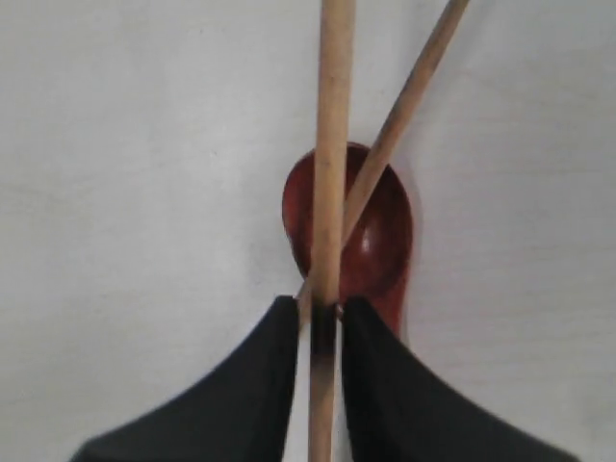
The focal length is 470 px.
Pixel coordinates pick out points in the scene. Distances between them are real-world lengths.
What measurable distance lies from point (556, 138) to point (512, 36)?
33 millimetres

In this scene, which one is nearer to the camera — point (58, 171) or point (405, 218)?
point (405, 218)

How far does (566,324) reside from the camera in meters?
0.147

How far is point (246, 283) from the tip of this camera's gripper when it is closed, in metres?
0.051

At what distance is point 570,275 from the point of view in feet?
0.475

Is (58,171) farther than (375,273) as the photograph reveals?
Yes

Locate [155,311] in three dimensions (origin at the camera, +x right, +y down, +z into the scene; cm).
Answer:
(-5.5, 3.6, 17.3)

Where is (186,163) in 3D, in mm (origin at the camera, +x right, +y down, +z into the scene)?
(-42, -17, 164)

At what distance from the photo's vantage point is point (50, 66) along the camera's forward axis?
170 mm

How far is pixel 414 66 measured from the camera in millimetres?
145

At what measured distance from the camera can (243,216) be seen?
0.163 meters

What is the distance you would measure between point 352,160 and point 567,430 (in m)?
0.109

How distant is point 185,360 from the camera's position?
0.173m

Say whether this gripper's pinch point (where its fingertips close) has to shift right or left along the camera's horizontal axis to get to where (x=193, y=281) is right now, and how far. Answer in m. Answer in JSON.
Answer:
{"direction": "left", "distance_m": 0.042}

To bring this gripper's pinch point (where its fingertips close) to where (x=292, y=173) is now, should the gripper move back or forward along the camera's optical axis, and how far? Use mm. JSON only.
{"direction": "forward", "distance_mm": 26}

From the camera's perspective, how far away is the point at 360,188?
0.136 m

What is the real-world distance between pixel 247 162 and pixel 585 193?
104 mm

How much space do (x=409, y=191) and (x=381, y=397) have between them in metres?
0.089

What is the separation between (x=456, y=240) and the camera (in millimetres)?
150

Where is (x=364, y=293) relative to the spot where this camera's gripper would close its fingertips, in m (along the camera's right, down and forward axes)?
(0.016, -0.009, 0.022)

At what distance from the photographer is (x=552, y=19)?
0.137 metres

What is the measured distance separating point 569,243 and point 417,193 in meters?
0.047

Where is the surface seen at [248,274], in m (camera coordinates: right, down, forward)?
(-0.020, 0.022, 0.165)

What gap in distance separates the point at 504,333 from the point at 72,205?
6.12 inches

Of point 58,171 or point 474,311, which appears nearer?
point 474,311
